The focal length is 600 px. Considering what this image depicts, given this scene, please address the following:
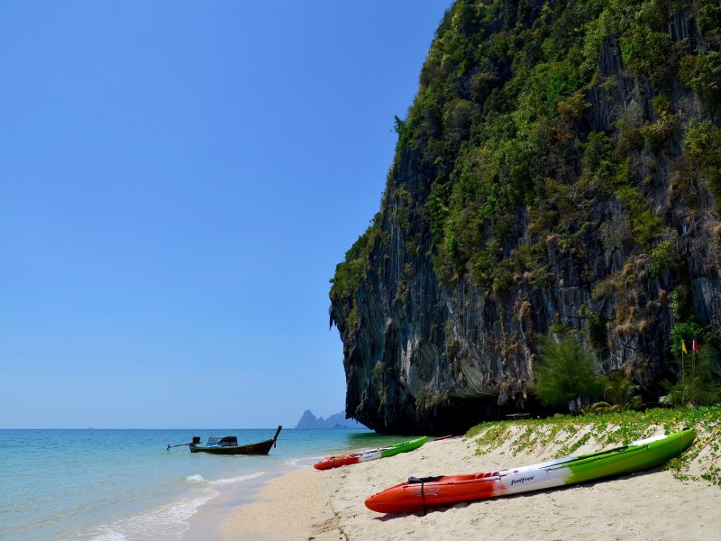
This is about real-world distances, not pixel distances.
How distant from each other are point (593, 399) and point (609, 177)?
10.9 metres

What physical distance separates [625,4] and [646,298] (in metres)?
15.5

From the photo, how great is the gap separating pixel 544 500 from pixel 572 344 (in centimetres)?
1834

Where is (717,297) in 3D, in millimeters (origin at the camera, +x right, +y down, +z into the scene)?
(14089, 1048, 23569)

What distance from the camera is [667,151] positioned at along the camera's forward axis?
26681 mm

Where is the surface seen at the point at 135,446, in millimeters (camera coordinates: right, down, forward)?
(-22100, 17329, 59170)

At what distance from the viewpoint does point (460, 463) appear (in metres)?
17.1

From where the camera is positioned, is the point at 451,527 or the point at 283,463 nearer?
the point at 451,527

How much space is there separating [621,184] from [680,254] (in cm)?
511

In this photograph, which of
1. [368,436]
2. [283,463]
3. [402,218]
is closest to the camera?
[283,463]

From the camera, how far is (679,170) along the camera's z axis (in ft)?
84.5

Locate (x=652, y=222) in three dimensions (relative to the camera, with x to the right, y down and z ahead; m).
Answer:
(12.99, -2.14, 26.56)

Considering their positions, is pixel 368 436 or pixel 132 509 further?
pixel 368 436

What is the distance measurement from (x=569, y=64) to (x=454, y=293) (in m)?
15.5

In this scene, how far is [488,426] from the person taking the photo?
2450cm

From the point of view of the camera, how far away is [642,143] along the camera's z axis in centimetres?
2812

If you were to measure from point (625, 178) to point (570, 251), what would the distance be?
4.44m

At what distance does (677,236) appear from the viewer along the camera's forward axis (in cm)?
2549

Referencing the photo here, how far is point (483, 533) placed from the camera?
8.79 m

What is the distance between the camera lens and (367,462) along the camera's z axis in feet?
79.8

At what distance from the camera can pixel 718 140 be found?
24.0 metres

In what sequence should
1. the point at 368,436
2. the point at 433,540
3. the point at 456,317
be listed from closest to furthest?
the point at 433,540 → the point at 456,317 → the point at 368,436

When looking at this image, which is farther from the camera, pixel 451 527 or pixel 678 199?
pixel 678 199
